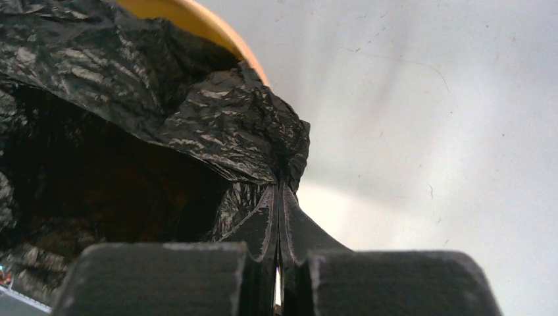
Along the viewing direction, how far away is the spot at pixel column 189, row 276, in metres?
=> From where the picture was taken, the spot at pixel column 189, row 276 is about 0.031 m away.
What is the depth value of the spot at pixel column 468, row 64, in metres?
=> The range from the camera to the spot at pixel column 468, row 64 is 0.393 m.
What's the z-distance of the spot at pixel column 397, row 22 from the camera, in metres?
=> Looking through the camera, the spot at pixel column 397, row 22 is about 0.404 m away.
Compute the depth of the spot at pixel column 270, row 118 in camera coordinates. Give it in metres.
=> The distance between the lens and the spot at pixel column 270, row 118 is 0.162 m.
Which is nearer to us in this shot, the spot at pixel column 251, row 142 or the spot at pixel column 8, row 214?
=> Looking at the spot at pixel column 251, row 142 and the spot at pixel column 8, row 214, the camera sits closer to the spot at pixel column 251, row 142.
